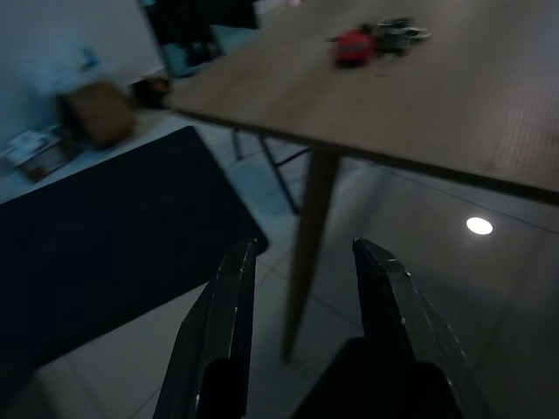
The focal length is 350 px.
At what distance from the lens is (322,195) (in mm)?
477

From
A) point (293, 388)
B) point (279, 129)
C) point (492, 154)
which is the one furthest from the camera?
point (293, 388)

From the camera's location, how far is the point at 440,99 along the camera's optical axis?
0.26m

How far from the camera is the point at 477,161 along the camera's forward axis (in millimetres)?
206

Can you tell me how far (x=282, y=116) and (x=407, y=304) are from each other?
0.22 m

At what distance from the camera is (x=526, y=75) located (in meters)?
0.26

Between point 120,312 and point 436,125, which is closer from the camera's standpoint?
point 436,125

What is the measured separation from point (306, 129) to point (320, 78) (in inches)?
2.96

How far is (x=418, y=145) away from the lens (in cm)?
22.4

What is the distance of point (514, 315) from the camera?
0.84 m

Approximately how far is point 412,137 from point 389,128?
0.060 feet

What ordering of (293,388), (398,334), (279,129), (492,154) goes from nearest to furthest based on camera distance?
(398,334) → (492,154) → (279,129) → (293,388)

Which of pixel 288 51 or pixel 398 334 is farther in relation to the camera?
pixel 288 51

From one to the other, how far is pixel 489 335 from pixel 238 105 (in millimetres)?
849

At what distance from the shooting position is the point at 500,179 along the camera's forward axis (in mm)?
194

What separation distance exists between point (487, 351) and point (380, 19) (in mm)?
789

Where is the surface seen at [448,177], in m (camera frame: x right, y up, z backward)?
(0.103, 0.021, -0.211)

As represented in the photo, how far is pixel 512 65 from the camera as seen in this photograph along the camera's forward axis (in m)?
0.27

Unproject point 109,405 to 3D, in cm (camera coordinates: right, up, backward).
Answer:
(-40.9, -46.9, -84.0)

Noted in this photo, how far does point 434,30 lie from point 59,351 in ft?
3.64

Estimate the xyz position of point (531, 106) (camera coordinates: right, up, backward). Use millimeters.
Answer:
(171, 72, -232)

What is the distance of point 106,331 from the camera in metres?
0.97
